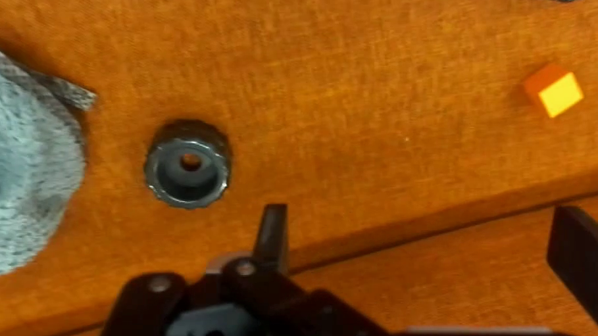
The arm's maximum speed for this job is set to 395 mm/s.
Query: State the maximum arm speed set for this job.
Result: 395 mm/s
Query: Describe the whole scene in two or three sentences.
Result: The camera looks down at an orange-brown surface with a dark seam or edge running across its lower part. A dark ring-shaped object with a hole in its middle sits left of center, a grey fabric-like item is at the left edge, and a small block with orange and yellow faces is at the upper right. Dark gripper parts show along the bottom and right edges.
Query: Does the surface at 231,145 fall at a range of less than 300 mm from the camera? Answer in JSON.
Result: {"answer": false}
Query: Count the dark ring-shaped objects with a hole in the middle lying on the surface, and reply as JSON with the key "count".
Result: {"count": 1}
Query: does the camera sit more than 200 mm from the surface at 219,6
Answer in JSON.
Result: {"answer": true}
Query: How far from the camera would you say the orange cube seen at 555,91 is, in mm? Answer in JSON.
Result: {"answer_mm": 336}
